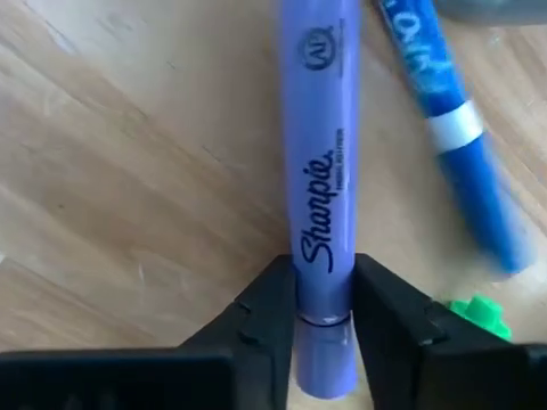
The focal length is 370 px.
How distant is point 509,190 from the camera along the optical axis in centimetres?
10.8

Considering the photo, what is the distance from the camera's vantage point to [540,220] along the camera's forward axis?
11.3 cm

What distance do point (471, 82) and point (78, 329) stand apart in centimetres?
12.7

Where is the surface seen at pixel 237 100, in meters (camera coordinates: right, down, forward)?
(-0.009, -0.025, 0.090)

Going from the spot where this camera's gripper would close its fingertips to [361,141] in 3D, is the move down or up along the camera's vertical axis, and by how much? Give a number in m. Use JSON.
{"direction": "up", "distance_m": 0.035}

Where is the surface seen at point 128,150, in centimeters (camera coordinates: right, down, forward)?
(-3.5, -1.3, 9.1)

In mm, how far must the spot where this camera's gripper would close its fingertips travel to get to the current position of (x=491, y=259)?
53

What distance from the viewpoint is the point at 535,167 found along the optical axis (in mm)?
107

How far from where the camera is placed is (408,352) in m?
0.062

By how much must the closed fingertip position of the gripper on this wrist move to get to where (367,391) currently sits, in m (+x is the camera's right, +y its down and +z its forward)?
(0.018, 0.046, 0.017)

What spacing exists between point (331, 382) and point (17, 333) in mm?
86

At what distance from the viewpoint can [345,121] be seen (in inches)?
3.14

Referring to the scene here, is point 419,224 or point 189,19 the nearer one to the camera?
point 189,19

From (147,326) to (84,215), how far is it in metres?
0.036

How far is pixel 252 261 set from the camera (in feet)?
0.341

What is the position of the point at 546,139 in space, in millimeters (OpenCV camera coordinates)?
(80, -19, 104)

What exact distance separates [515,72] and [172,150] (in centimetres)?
9.4

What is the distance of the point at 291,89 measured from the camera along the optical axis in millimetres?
78

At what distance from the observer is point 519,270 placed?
112 mm

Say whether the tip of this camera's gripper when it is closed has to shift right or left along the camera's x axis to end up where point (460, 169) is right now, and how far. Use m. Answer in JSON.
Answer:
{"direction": "right", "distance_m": 0.036}

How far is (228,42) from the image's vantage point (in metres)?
0.086

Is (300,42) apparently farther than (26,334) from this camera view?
No

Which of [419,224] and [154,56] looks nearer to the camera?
[154,56]

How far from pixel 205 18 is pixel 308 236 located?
55mm
